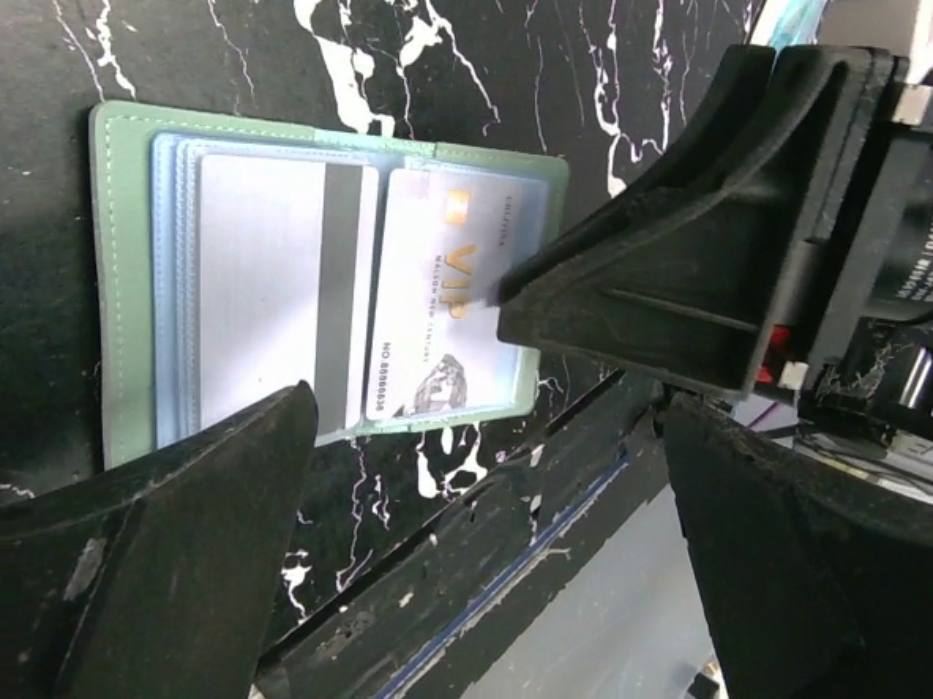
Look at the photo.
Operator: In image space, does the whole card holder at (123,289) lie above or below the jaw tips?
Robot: Above
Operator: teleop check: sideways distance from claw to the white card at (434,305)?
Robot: Left 1.9 cm
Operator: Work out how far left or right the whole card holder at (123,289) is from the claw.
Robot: Left 8.8 cm
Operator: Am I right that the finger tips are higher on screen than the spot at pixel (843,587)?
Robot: Yes
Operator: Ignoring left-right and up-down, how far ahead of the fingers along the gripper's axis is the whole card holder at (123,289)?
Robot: About 2.0 cm
